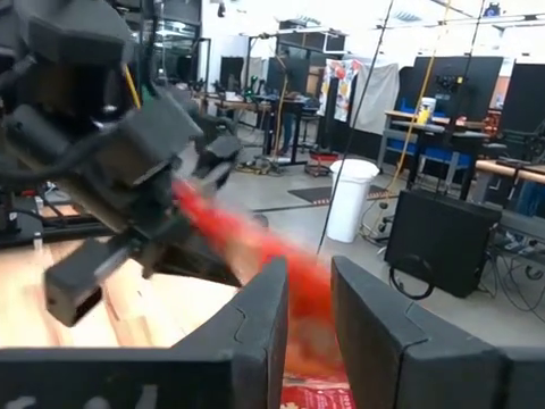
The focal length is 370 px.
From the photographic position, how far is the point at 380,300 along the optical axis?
0.075 meters

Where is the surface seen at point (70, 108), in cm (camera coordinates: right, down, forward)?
(-13.1, -6.3, 24.1)

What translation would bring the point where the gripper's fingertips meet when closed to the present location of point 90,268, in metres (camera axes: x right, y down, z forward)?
(-0.115, 0.017, 0.100)

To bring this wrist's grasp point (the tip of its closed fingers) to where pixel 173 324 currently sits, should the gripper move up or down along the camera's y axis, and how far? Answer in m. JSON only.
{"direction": "down", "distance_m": 0.129}

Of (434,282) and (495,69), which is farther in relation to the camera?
(495,69)

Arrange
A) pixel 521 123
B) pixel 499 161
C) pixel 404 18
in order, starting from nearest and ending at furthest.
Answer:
1. pixel 499 161
2. pixel 521 123
3. pixel 404 18

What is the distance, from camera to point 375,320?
2.79 inches

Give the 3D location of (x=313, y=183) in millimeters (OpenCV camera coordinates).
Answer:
(474, -239, 4186)

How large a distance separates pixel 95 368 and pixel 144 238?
218 mm

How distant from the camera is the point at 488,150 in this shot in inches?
97.21

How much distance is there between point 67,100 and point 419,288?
2283 mm

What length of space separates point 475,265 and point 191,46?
439.4 centimetres

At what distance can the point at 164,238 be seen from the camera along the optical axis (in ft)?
0.792

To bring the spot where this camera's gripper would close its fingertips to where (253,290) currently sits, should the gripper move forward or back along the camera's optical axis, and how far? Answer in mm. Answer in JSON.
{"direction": "back", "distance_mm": 29}

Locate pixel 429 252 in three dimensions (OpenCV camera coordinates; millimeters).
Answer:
(963, 295, 2226)

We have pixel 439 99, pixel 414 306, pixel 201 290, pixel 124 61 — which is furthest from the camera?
pixel 439 99

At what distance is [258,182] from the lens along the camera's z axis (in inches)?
156.10

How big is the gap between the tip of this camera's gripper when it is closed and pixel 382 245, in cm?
276.7

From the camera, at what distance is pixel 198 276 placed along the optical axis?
274mm

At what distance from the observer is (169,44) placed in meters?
4.887

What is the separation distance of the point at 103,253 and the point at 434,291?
7.489 ft

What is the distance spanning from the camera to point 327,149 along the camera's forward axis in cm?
472.0

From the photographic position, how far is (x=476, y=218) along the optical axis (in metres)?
2.047

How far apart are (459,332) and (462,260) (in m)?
2.330

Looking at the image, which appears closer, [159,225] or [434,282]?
[159,225]

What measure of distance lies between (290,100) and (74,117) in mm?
4186
